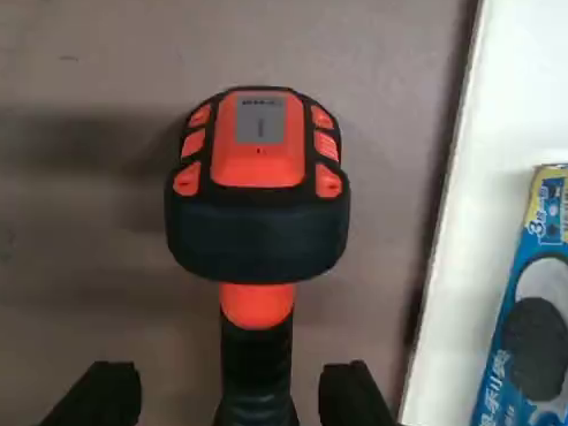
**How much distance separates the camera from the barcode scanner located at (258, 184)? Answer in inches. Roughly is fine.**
Depth: 6 in.

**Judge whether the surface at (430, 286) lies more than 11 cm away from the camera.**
yes

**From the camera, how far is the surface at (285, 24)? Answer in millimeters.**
Somewhere near 220 mm.

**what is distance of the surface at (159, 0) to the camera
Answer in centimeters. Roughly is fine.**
22 cm.

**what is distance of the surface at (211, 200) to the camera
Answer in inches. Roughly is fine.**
6 in from the camera.

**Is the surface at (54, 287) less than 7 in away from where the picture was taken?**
no

